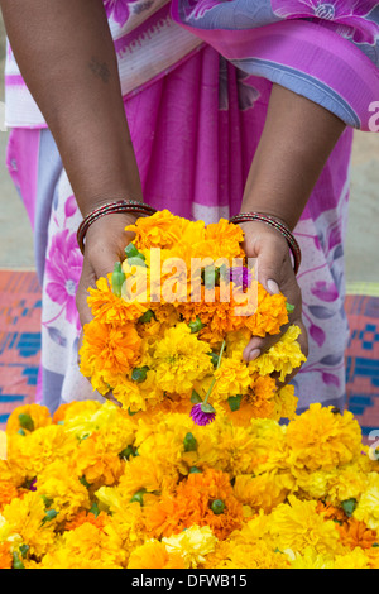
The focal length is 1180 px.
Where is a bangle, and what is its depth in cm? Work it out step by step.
Pixel: (110, 211)
Endpoints: (77, 230), (143, 202)
Size in pixels = sqrt((143 - 77)^2 + (230 - 202)^2) = 72 px
Physical size: about 5.7 cm
Distance = focal length * physical size / size in pixels = 1180 * 5.7 / 72 = 93.4 cm
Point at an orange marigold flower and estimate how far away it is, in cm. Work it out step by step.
Pixel: (197, 507)
Endpoints: (145, 518), (235, 498)
Size in pixels = sqrt((235 - 145)^2 + (518 - 498)^2) = 92 px
Physical size: about 7.2 cm
Distance = focal length * physical size / size in pixels = 1180 * 7.2 / 92 = 92.3 cm
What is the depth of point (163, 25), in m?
1.07
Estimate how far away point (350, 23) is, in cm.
96.3
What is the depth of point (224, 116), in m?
1.13
